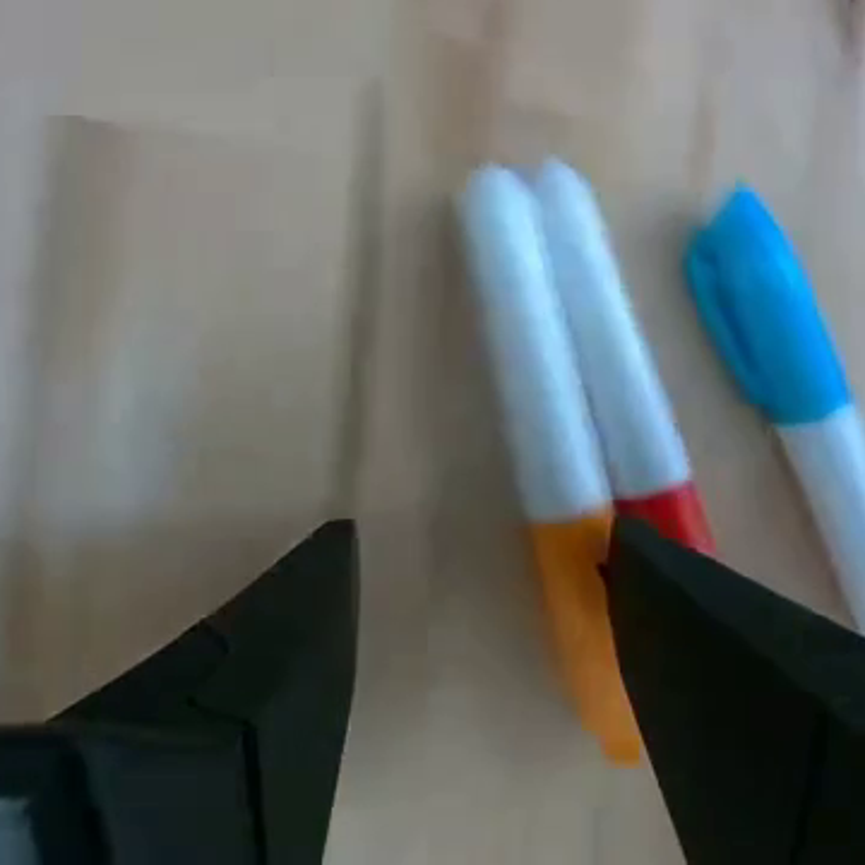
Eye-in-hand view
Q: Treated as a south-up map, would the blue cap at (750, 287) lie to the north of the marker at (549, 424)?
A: no
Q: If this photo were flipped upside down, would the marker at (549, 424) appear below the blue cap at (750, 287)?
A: no
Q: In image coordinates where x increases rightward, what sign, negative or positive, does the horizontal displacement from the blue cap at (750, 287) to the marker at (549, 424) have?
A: negative
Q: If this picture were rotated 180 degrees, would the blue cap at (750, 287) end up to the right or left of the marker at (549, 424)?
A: left
